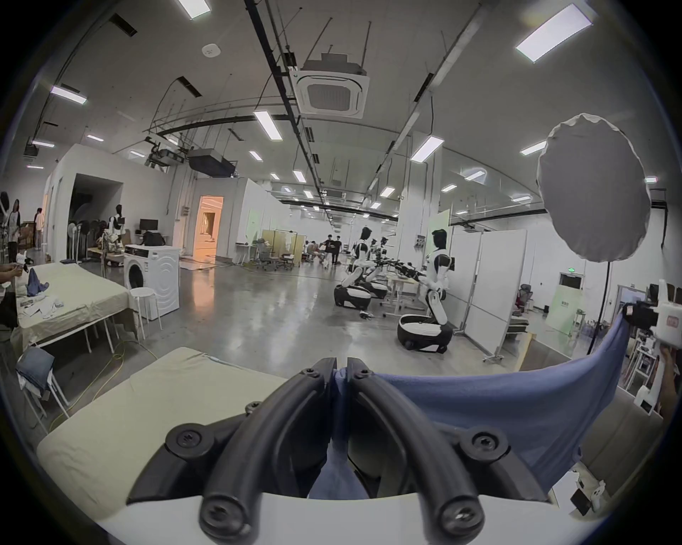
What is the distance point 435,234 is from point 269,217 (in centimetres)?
703.6

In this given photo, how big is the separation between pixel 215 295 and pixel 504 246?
479.2 cm

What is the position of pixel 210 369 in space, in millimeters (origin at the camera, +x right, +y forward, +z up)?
(-628, 764, -461)

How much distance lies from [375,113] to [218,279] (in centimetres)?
624.8

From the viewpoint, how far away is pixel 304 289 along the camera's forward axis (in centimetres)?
491.3

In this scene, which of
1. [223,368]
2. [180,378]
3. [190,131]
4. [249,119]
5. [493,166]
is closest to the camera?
[180,378]

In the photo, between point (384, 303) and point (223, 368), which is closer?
point (223, 368)

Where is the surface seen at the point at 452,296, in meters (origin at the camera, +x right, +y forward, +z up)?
(2.175, 3.561, -0.443)

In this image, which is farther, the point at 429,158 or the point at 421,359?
the point at 429,158

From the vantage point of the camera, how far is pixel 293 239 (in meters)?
7.54

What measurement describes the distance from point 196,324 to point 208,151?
5.34 metres

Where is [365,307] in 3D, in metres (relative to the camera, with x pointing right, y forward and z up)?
(0.455, 3.759, -0.649)

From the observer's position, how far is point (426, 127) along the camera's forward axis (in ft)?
15.50

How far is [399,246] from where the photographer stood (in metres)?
5.87

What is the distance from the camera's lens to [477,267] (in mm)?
2910

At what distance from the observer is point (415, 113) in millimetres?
3212

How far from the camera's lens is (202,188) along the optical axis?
19.645 ft

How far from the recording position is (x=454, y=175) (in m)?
6.51

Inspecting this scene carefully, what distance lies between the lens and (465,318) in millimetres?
3018

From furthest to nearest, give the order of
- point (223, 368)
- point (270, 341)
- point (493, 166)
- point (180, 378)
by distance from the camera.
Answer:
point (493, 166), point (270, 341), point (223, 368), point (180, 378)

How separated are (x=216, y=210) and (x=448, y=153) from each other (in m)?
8.80

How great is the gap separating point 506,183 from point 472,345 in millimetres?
7361

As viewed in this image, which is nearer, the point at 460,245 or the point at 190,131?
the point at 460,245
